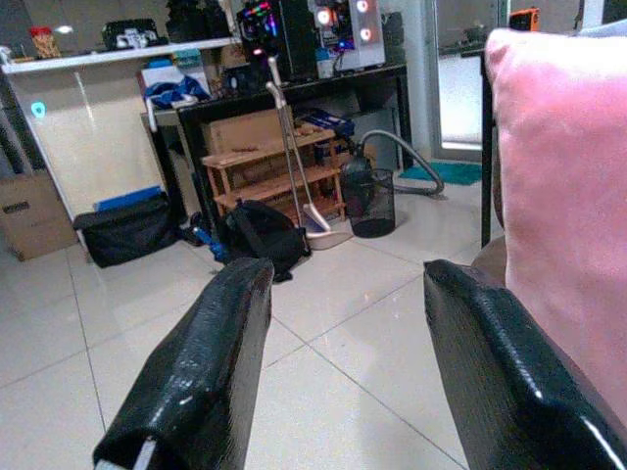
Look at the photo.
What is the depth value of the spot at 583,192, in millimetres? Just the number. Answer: 286
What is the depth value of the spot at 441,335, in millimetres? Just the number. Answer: 90
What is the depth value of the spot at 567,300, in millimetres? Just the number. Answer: 299
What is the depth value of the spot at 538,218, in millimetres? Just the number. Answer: 320
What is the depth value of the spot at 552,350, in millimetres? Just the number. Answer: 63
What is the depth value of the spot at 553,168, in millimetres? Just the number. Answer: 300
